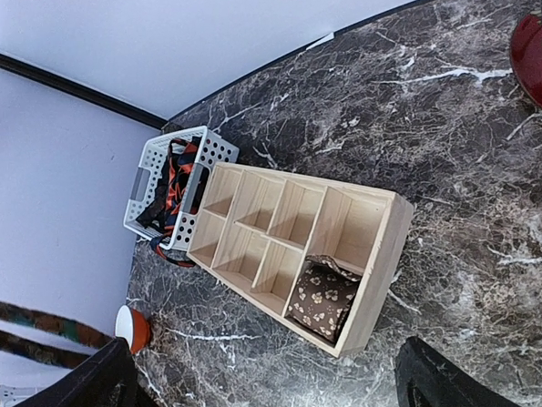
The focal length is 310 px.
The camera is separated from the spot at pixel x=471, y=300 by 23.2 centimetres.
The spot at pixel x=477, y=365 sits 20.8 centimetres from the camera.
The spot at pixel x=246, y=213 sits 44.7 centimetres from the camera.
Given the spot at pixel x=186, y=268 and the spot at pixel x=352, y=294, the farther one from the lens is the spot at pixel x=186, y=268.
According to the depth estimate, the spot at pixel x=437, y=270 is 26.3 centimetres from the camera.
